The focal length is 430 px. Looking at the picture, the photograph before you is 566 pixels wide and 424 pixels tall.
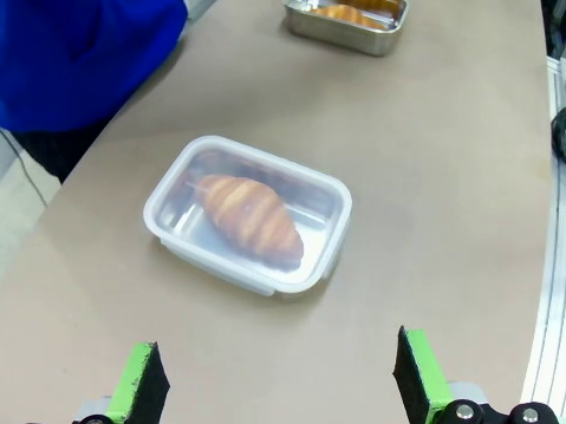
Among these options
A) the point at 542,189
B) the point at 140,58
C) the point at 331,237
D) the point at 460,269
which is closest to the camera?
the point at 331,237

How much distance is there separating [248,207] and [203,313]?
0.12 metres

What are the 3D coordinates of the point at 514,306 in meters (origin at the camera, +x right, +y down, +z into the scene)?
(0.261, 0.105, 0.427)

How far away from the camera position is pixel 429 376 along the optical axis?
0.362 feet

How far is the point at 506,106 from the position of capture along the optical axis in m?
0.58

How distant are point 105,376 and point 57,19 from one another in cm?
39.7

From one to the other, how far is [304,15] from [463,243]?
400mm

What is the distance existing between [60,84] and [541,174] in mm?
645

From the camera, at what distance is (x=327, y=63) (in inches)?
24.17

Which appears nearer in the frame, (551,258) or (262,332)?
(262,332)

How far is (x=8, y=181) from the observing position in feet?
5.22

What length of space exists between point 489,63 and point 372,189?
0.35m

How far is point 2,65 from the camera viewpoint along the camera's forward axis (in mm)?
403

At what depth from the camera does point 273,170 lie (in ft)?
1.48

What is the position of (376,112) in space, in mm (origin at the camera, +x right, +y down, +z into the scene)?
(127, -135, 565)

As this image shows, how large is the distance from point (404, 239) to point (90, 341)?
0.36 m

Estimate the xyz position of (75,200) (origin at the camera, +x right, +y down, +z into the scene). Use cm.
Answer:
(-25.9, -1.6, 49.4)

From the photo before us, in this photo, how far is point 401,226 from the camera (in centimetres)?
47.7

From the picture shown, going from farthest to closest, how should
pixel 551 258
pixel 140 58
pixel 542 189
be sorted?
pixel 551 258, pixel 140 58, pixel 542 189

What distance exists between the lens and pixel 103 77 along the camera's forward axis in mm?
514

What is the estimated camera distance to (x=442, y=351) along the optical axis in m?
0.41

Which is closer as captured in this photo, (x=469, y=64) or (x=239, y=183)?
(x=239, y=183)

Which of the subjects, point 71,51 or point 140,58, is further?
point 140,58
